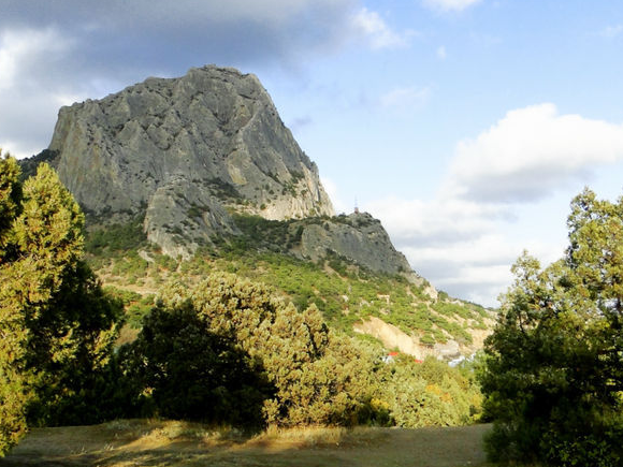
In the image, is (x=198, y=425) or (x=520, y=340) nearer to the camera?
(x=520, y=340)

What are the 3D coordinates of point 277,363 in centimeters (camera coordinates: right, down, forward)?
(-172, 642, 2552)

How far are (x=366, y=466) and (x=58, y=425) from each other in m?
18.8

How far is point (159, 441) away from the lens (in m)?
22.8

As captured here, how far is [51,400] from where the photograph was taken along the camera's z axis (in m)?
14.9

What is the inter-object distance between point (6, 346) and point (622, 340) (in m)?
16.4

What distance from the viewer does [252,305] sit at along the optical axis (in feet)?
90.4

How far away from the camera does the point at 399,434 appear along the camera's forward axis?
2848 centimetres

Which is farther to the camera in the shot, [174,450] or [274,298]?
[274,298]

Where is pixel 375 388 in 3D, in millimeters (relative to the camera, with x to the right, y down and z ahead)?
(3734, 9225, 31224)

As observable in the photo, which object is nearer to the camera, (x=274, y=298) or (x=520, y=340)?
(x=520, y=340)

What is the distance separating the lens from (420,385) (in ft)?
144

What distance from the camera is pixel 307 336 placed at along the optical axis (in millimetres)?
28319

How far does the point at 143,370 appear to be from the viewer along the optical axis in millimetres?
26617

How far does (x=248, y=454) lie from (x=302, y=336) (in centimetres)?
826

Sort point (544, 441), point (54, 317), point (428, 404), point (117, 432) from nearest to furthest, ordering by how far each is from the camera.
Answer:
point (54, 317)
point (544, 441)
point (117, 432)
point (428, 404)

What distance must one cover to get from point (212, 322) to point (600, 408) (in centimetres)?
1664

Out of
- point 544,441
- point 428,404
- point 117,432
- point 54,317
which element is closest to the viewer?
point 54,317

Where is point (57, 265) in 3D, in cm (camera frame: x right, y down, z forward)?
(-629, 80, 1241)

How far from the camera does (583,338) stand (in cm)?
1638

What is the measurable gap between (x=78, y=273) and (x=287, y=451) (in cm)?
1224

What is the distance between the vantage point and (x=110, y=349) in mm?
15570

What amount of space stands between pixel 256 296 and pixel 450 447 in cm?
1190
